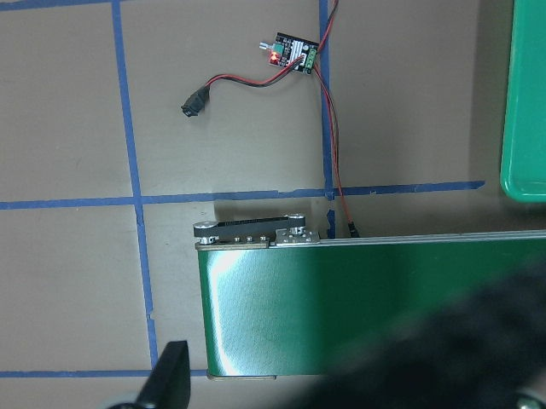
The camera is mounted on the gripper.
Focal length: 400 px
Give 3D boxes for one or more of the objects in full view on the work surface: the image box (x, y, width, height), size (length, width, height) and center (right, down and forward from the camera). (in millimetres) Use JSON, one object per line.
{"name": "black power connector", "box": [182, 86, 28, 31], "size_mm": [40, 19, 24], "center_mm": [-87, -120, 464]}

